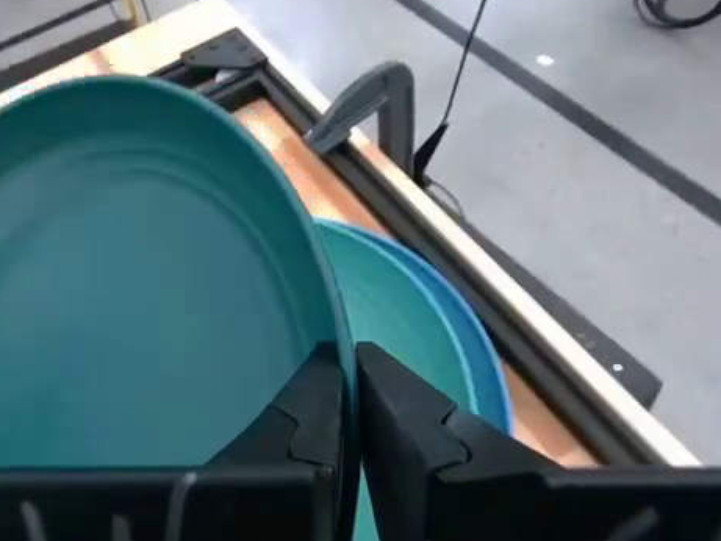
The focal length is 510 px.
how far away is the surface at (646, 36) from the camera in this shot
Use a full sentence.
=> From where the picture was taken, the surface at (646, 36) is about 1771 millimeters away.
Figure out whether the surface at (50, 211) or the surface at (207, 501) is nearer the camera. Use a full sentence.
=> Between the surface at (207, 501) and the surface at (50, 211), the one that comes first in depth is the surface at (207, 501).
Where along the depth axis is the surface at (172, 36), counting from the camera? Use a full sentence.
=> The distance from the camera to the surface at (172, 36) is 537 millimeters.
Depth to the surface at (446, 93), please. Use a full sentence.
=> The range from the camera to the surface at (446, 93) is 1679 millimeters.
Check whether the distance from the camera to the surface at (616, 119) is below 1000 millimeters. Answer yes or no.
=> No.
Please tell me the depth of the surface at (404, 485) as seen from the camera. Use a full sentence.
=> The estimated depth of the surface at (404, 485) from the camera is 75 millimeters.
